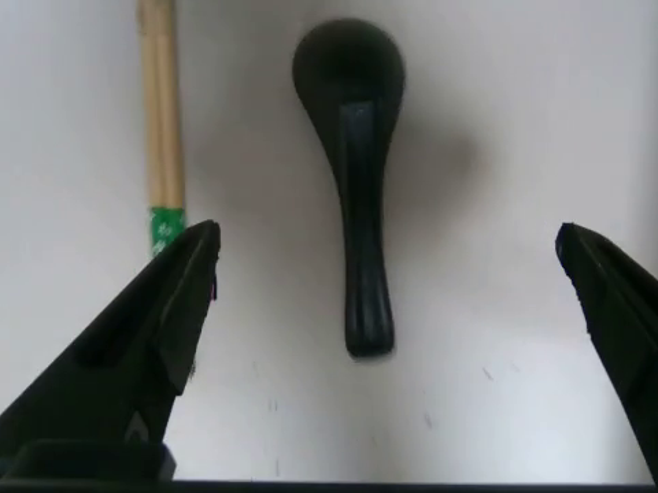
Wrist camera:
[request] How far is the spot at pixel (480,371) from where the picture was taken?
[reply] 200 millimeters
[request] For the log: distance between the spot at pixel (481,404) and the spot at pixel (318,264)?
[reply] 98 millimeters
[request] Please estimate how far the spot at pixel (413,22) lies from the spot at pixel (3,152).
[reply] 183 millimeters
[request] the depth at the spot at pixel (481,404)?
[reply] 201 millimeters
